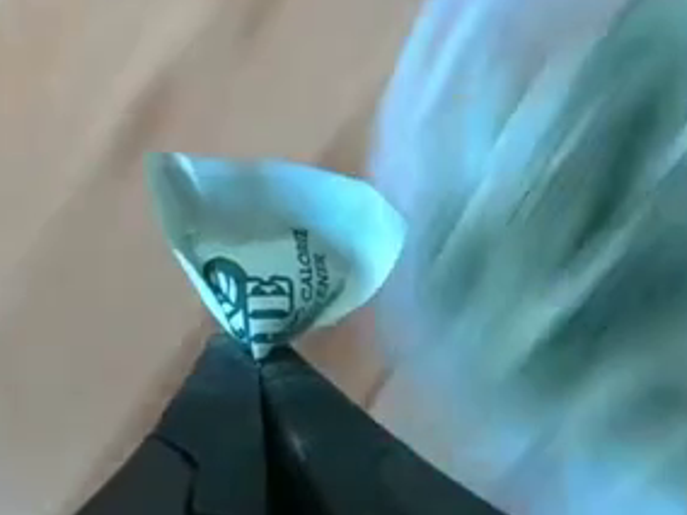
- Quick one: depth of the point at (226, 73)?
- Around 7.4 inches.
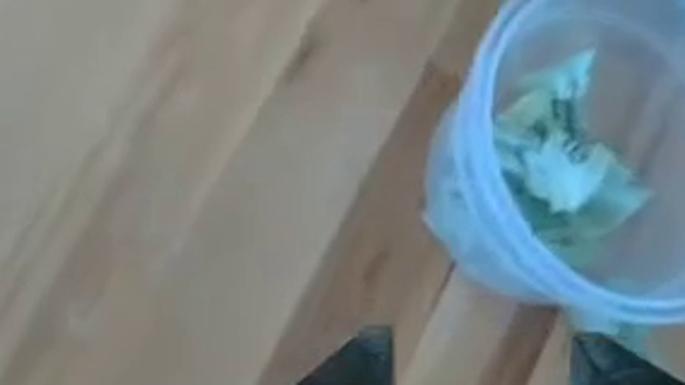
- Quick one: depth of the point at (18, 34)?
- Around 10.6 inches.
